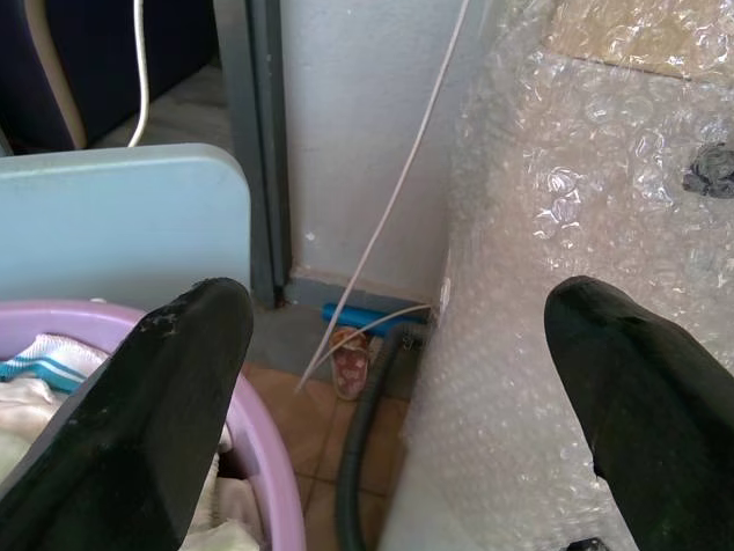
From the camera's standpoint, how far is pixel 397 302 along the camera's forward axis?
965 millimetres

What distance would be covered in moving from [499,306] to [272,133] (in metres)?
0.65

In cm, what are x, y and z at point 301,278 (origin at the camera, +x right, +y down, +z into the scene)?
(-13.5, 0.6, 97.1)

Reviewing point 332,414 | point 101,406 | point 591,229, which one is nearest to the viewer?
point 101,406

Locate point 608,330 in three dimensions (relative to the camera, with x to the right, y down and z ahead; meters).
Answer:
(0.040, 0.009, 0.078)

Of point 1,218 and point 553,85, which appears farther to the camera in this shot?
point 1,218

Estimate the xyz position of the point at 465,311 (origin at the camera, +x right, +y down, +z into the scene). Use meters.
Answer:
(0.052, 0.019, 0.249)

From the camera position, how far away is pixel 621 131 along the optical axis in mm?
154

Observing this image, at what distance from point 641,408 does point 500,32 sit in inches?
5.86

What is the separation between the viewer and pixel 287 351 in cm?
95.9

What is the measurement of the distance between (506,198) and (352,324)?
0.78 meters

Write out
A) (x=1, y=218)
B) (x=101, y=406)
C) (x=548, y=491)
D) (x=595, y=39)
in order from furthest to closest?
1. (x=1, y=218)
2. (x=548, y=491)
3. (x=595, y=39)
4. (x=101, y=406)

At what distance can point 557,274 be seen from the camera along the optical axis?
0.19 m

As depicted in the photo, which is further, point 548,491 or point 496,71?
point 548,491

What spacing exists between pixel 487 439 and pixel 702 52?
0.681 ft

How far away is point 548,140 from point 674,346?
0.12 m

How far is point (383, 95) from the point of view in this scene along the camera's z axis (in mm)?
749

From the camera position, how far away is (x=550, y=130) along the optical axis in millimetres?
170

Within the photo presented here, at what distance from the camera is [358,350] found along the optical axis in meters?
0.93

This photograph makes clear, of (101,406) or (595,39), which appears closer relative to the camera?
(101,406)

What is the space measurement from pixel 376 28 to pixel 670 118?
0.64m

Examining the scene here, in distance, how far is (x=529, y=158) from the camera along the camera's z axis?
7.13 inches

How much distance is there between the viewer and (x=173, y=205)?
1.093 feet
